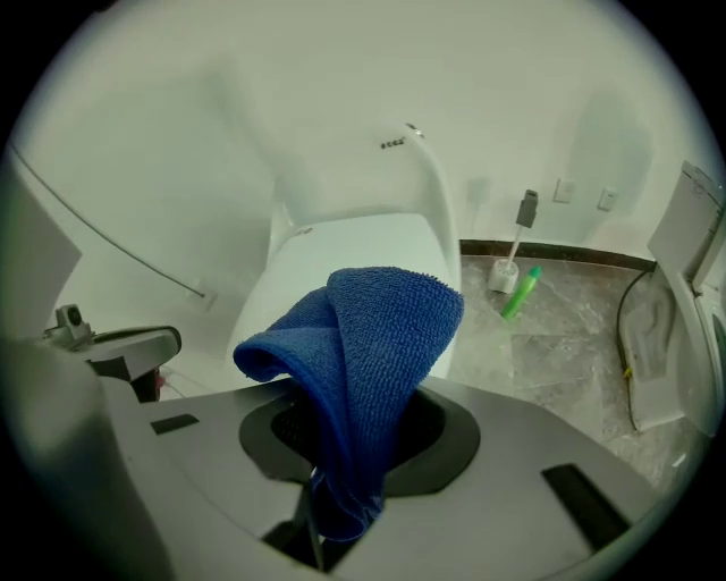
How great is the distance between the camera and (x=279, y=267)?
0.346m

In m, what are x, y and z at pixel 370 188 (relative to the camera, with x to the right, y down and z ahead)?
(0.013, -0.211, 0.339)

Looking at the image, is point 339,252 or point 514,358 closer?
point 339,252

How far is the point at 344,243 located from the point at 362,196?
132mm

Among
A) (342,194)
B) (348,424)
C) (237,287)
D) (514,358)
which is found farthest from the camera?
(237,287)

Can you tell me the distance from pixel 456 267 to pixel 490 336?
0.489m

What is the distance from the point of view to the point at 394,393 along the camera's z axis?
63mm

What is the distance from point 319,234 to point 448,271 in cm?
26.1

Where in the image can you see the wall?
(227, 91)

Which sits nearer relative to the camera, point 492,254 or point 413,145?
point 413,145

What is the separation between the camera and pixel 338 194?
36.5 cm

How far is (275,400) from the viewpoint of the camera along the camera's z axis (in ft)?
0.198

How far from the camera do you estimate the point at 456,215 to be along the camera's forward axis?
63.3 cm

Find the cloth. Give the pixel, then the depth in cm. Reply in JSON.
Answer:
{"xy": [363, 375], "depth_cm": 6.6}

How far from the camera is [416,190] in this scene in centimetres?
30.0

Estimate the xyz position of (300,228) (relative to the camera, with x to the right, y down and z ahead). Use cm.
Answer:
(-15.8, -14.5, 39.7)

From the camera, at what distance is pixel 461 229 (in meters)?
0.680

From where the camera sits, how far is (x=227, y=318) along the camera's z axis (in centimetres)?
58.6

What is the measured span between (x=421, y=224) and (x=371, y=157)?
173mm
